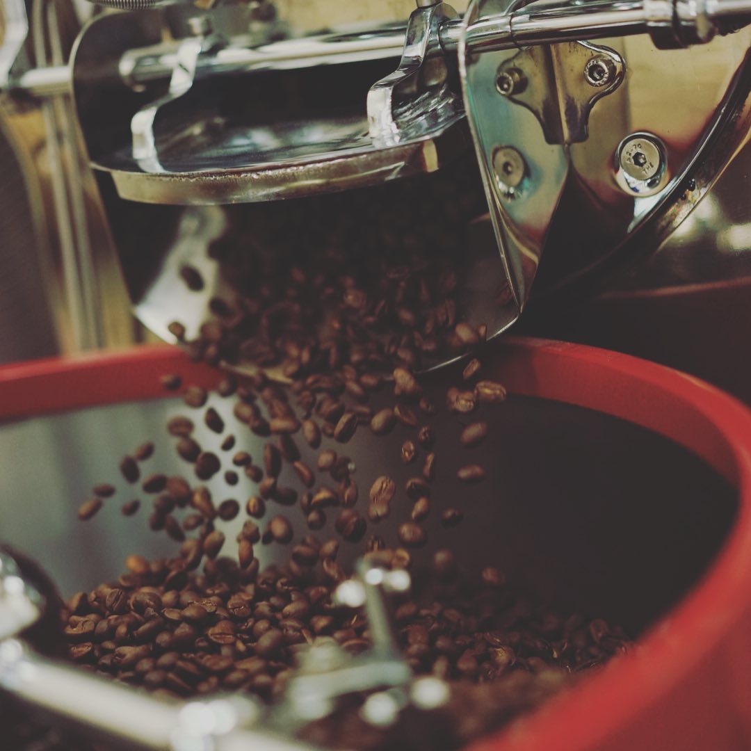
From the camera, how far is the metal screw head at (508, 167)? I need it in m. 0.432 meters
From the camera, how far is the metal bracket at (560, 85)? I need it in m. 0.440 meters
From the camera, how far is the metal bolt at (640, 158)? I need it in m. 0.449 meters
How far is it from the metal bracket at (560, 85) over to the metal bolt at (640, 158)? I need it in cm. 3.7 centimeters
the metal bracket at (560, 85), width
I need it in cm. 4.1 centimeters
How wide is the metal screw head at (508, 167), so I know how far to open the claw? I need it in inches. 0.5 inches
